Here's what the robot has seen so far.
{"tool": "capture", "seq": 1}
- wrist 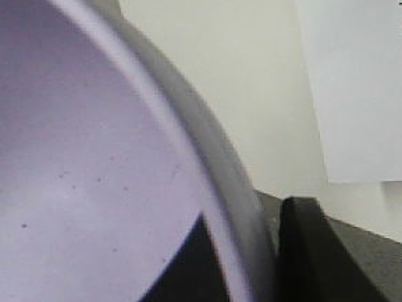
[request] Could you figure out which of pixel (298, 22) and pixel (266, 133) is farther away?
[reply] Pixel (266, 133)
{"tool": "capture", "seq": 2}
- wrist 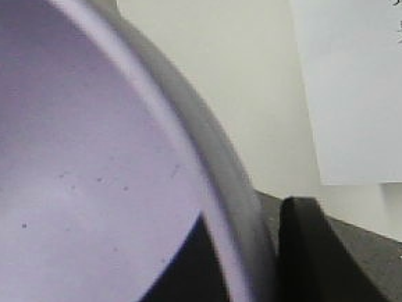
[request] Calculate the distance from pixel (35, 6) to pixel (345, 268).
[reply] 7.4cm
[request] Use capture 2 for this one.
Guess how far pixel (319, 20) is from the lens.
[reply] 69.3cm
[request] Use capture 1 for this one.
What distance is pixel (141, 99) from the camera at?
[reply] 13.7cm
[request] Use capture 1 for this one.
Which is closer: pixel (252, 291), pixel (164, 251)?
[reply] Pixel (252, 291)
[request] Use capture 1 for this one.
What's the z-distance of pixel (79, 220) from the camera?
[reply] 16.0cm
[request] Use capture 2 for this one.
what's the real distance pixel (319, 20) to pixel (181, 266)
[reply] 63.0cm
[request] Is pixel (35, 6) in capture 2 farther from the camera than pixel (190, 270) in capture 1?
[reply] Yes
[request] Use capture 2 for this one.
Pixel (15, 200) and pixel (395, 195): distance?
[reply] 63.1cm
